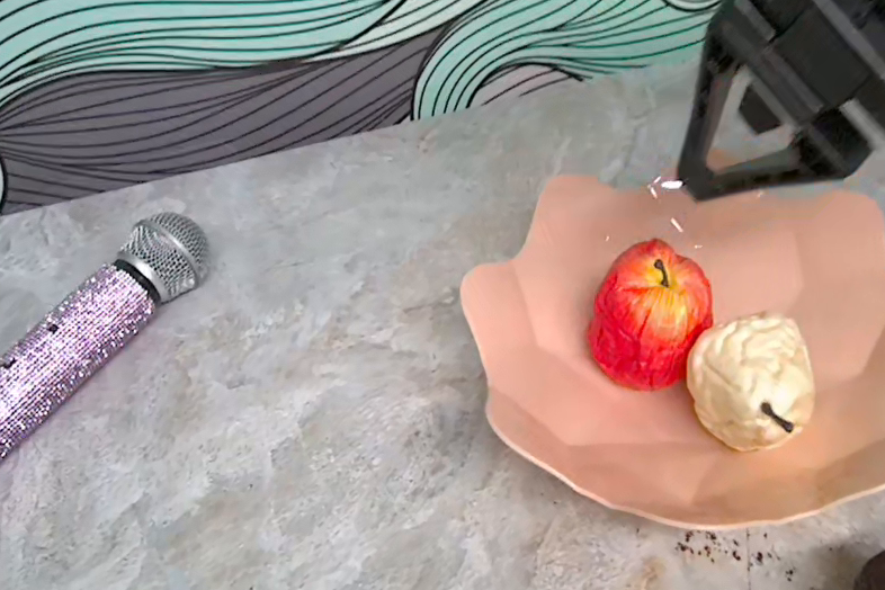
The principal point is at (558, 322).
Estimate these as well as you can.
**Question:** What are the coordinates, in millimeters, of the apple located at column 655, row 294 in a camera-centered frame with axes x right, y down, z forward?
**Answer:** [56, -26, 390]

